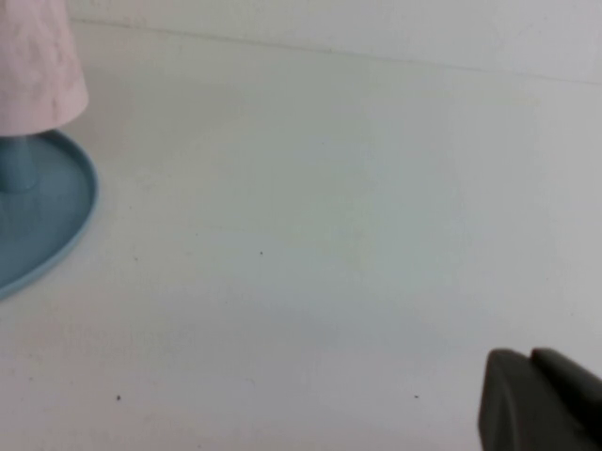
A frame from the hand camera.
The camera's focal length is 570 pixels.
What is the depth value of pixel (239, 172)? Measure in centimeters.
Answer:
40.4
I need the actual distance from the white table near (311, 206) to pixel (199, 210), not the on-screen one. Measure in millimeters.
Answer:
75
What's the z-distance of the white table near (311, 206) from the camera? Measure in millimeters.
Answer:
388
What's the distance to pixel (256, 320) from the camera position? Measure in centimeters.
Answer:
30.9
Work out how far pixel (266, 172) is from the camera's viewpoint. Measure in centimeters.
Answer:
40.9
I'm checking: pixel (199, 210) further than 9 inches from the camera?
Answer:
Yes.
